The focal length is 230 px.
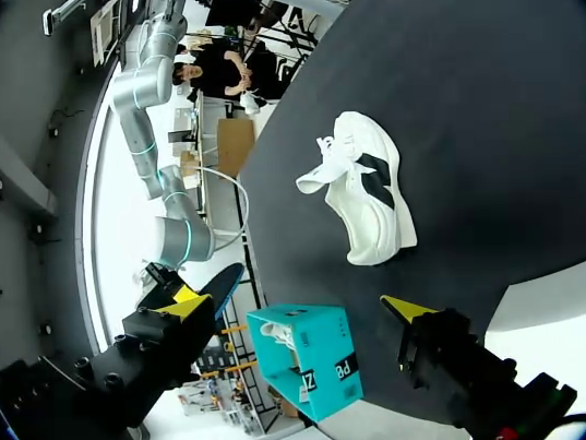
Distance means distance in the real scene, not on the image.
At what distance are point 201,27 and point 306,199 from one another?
4.87m

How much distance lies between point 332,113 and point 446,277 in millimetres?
433

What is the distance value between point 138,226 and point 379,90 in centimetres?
345.9

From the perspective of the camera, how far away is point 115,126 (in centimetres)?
288.3

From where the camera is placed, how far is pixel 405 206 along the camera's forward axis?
356mm

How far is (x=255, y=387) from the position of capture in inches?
114.15

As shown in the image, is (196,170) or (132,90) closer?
(132,90)

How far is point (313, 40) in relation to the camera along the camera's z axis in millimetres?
1255

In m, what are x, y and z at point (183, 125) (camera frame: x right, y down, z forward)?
(-1.941, -1.663, 3.508)

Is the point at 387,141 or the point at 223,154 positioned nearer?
the point at 387,141

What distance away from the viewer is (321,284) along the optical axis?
0.62 metres

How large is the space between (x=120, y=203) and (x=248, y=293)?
239.8 centimetres

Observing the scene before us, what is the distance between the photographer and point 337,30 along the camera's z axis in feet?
1.40

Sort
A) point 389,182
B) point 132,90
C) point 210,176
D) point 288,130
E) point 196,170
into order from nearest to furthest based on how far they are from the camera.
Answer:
point 389,182 < point 132,90 < point 288,130 < point 196,170 < point 210,176

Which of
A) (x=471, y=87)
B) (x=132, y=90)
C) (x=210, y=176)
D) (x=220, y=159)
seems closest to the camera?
(x=471, y=87)

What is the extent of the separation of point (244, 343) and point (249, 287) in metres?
0.89

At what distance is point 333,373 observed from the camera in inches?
18.32

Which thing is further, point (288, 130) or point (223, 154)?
point (223, 154)

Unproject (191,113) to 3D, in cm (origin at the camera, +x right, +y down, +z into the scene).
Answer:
(-182.3, -189.2, 351.5)

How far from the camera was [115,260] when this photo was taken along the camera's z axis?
8.333 ft

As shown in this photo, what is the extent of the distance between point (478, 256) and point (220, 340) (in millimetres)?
2989

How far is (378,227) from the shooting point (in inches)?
12.99

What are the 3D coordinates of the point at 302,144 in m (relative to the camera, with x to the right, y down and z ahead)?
(0.028, -0.214, 0.631)
